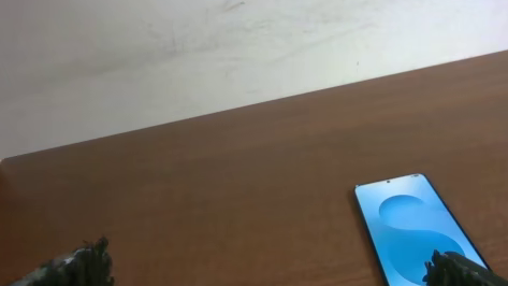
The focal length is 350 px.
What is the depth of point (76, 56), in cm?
57.6
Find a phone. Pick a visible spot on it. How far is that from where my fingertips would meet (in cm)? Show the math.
Where the fingertips would meet: at (272, 267), depth ≈ 9.5 cm
Phone: at (415, 229), depth ≈ 29.8 cm
Forward = object depth − fingertip depth = 29.8 − 9.5 = 20.3 cm
Right of the fingertips ≈ 12.0 cm
Down from the fingertips ≈ 4.0 cm
Straight-line distance = √(forward² + right² + down²) = √(20.3² + 12.0² + 4.0²) = 23.9 cm
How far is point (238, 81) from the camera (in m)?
0.605
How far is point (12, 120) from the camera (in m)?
0.631
